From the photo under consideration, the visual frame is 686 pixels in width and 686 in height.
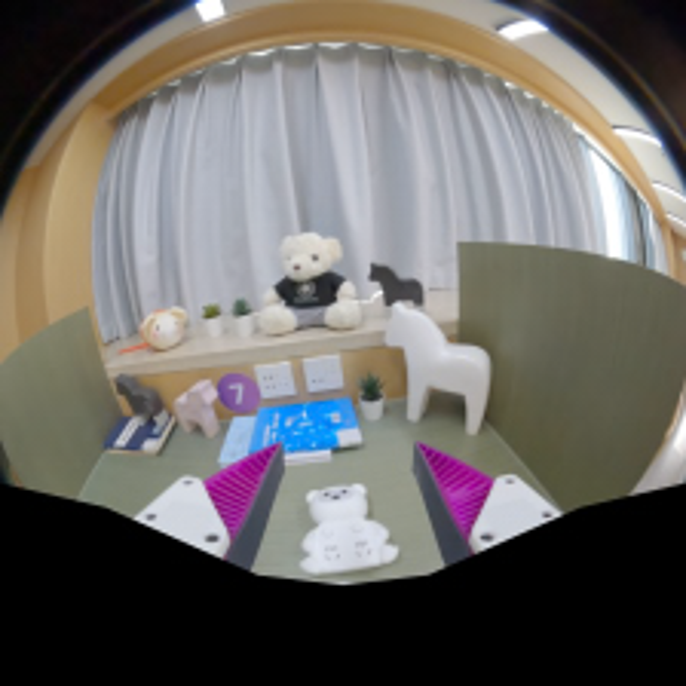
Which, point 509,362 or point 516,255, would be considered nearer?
point 516,255

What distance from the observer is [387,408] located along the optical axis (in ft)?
2.117

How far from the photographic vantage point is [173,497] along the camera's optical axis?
76 mm

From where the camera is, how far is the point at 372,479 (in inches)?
17.45

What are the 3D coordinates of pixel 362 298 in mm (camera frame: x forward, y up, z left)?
(955, 157, -70)

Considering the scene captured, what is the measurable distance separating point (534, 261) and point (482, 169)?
36.08 inches

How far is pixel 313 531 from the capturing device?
0.306m

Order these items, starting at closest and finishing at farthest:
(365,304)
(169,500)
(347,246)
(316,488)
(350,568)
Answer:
(169,500), (350,568), (316,488), (365,304), (347,246)

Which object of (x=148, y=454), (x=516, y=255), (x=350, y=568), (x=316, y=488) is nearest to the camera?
(x=350, y=568)

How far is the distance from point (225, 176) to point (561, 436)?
4.302 feet

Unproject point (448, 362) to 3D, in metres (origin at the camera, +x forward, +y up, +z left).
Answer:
(0.490, -0.040, -0.203)

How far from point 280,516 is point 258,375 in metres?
0.334

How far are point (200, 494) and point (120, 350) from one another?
3.264 ft

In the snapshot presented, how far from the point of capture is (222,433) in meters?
0.596

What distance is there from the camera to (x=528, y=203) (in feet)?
2.802

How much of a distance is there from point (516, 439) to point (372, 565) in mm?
359

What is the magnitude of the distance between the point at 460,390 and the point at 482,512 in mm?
457

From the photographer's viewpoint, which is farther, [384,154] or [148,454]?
[384,154]

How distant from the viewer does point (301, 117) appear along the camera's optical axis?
0.811 m

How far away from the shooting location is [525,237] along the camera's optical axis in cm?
92.9

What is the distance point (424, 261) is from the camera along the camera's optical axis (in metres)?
1.007

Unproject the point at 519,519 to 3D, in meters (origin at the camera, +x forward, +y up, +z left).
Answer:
(0.061, -0.062, -0.062)

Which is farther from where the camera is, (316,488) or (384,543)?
(316,488)
